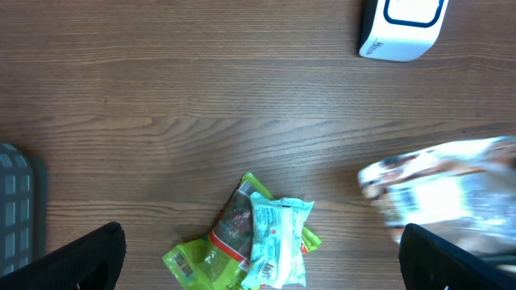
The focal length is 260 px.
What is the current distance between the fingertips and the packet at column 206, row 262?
27.1 cm.
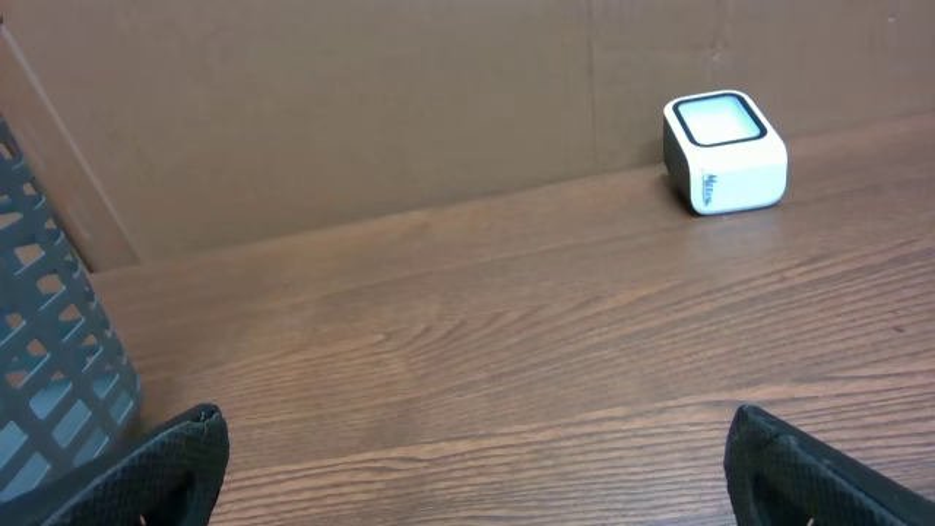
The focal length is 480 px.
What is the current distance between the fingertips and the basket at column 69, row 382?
29.1 cm.
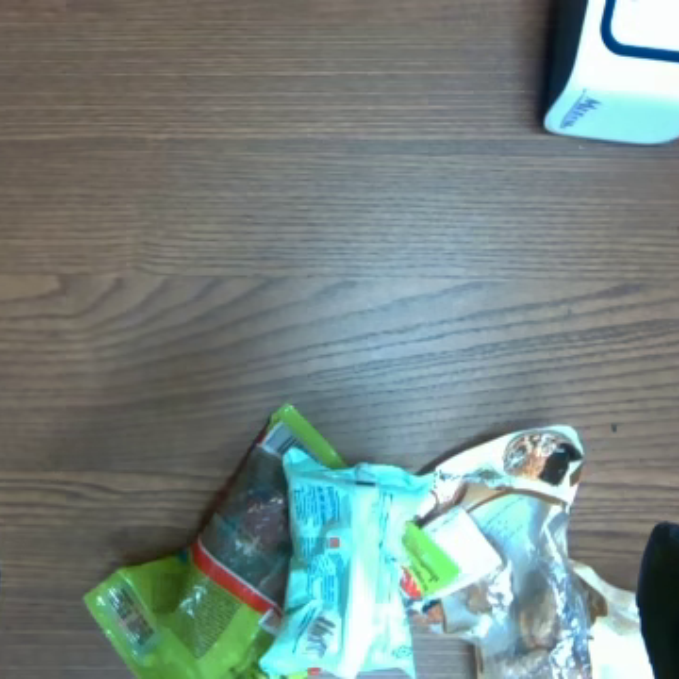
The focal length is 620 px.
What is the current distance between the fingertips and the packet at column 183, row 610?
27.4 cm.
